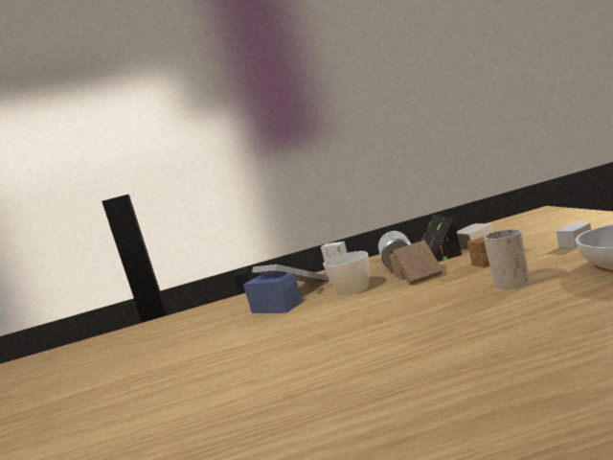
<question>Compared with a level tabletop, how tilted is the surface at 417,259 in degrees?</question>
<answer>about 50°</answer>
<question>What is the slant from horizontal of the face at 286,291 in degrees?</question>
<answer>about 90°</answer>
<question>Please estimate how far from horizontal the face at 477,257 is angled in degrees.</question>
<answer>about 89°</answer>
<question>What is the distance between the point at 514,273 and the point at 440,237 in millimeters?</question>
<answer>about 291 millimetres</answer>
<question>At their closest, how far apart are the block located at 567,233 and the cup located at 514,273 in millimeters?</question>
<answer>about 159 millimetres</answer>
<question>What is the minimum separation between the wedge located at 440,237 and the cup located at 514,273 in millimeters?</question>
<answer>about 212 millimetres</answer>
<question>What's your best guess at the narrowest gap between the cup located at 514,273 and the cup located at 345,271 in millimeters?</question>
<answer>about 241 millimetres</answer>
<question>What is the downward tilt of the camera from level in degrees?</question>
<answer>about 8°</answer>
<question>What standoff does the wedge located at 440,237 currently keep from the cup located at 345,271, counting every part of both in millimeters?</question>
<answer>about 146 millimetres</answer>
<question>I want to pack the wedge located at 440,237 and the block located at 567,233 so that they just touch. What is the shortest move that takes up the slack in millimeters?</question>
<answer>about 191 millimetres</answer>
